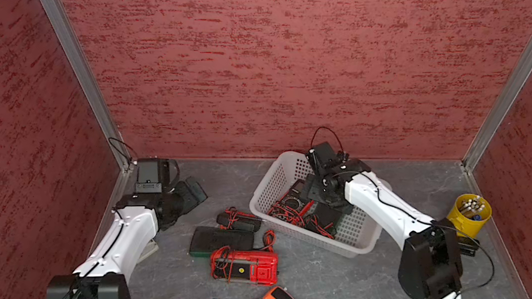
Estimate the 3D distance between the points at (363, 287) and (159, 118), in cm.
79.1
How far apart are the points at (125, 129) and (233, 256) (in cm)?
59.9
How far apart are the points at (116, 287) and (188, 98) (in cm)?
74.3
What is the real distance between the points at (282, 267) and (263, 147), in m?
0.44
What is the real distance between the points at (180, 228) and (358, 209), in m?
0.53
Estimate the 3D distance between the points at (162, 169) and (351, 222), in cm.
57.5
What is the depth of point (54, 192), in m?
0.89
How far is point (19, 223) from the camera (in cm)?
77.0
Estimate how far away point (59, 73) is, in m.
0.92
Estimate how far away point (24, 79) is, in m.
0.79
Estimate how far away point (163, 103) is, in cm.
109.2
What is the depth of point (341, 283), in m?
0.95
